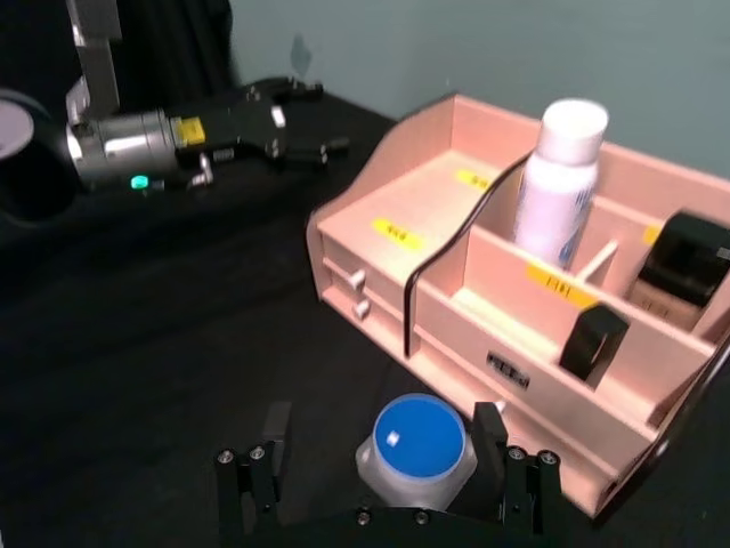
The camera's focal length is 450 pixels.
Q: Distance of the round blue lid located at (421, 438) from the lens?
A: around 10.3 in
Q: Give me the range from the camera to point (126, 494).
A: around 12.1 in
Q: As seen in the photo, which lies farther from the camera: point (213, 204) or point (202, 436)?
A: point (213, 204)
Q: So how far away from us is point (565, 35) in this picture?
A: around 18.0 in
